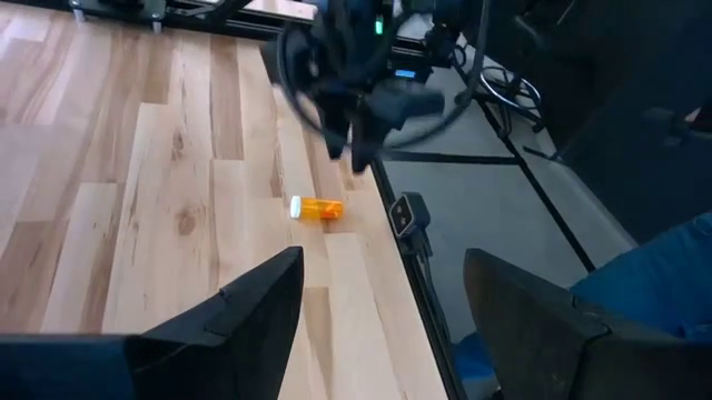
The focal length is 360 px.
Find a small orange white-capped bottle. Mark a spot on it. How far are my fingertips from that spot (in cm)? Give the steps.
Where the fingertips would meet: at (391, 265), depth: about 11.0 cm
Small orange white-capped bottle: at (313, 209), depth: about 44.6 cm
Ahead = object depth - fingertip depth = 44.6 - 11.0 = 33.6 cm
Right of the fingertips: about -6.6 cm
Down from the fingertips: about -1.1 cm
Straight-line distance = sqrt(ahead^2 + right^2 + down^2) = sqrt(33.6^2 + (-6.6)^2 + (-1.1)^2) = 34.3 cm
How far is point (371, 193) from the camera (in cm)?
51.0
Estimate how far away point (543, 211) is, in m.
1.949
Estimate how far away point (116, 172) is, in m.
0.413
